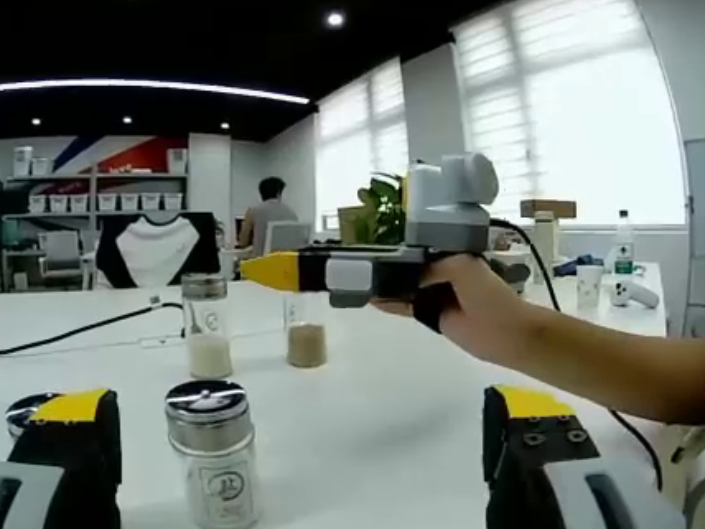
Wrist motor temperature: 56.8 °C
In terms of depth, which comes first from the camera: the white table at x=392, y=426 or the plant at x=384, y=203?
=> white table
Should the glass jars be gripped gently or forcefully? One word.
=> Gently
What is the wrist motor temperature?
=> 56.8 °C
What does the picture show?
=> A white table in an office with glass seasoning jars on it, a person's arm holding a black, grey and yellow gripper device, and two yellow-tipped gripper jaws in the foreground.
Which one is farther, camera-wise: the spot at pixel x=550, y=187 or the spot at pixel x=33, y=195?
=> spot at pixel x=33, y=195
Measure the seasoning bottle at x=214, y=455 to the spot at pixel x=145, y=79, straight line. (Unit: feet)
=> 12.7
Where along the depth axis is the seasoning bottle at x=214, y=455, counting from the camera? (Unit: feet)
=> 0.5
